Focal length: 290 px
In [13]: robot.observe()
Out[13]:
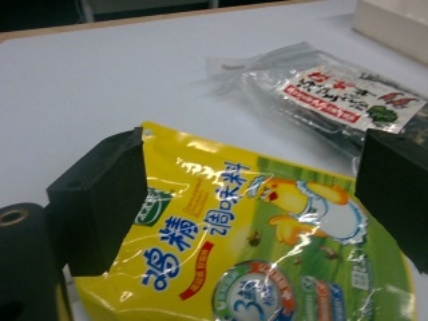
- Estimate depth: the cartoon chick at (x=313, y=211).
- about 18.0 cm
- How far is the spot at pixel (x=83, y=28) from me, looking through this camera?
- about 42.5 cm
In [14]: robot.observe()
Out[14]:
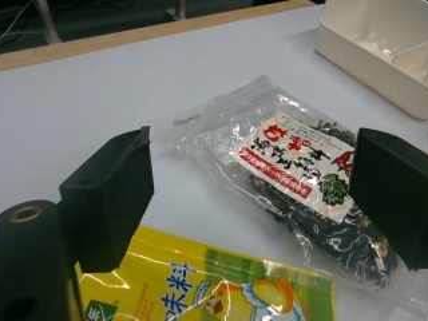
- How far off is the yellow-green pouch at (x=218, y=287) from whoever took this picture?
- about 20.4 cm
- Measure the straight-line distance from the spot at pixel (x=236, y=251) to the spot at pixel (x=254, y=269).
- about 2.6 cm
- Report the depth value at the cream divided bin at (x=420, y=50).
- about 39.7 cm
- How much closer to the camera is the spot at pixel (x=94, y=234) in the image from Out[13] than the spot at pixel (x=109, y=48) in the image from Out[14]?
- 34.9 cm
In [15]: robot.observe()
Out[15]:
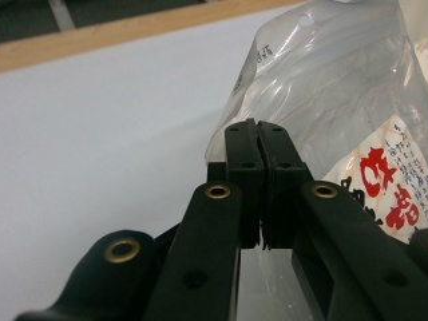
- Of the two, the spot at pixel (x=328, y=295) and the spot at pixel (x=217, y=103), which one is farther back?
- the spot at pixel (x=217, y=103)
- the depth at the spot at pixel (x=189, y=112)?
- about 29.6 cm
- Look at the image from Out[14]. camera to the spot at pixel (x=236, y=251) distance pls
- about 23.8 cm
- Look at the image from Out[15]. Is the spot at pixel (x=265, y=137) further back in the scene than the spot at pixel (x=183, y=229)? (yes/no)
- yes
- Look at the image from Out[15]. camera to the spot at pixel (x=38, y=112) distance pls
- about 27.9 cm
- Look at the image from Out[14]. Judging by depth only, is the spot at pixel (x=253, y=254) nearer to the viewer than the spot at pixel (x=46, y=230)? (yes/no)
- no
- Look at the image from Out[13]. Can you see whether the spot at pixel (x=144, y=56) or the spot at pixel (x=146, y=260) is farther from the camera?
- the spot at pixel (x=144, y=56)
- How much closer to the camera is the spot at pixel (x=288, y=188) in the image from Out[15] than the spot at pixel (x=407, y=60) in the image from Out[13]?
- 32.5 cm
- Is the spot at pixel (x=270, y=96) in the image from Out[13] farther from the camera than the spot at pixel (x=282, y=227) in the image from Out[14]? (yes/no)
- yes
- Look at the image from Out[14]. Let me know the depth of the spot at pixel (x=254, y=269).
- about 21.7 cm
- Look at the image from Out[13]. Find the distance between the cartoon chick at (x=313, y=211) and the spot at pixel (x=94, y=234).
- about 14.2 cm
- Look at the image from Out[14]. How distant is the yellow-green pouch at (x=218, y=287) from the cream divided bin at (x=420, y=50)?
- about 43.2 cm
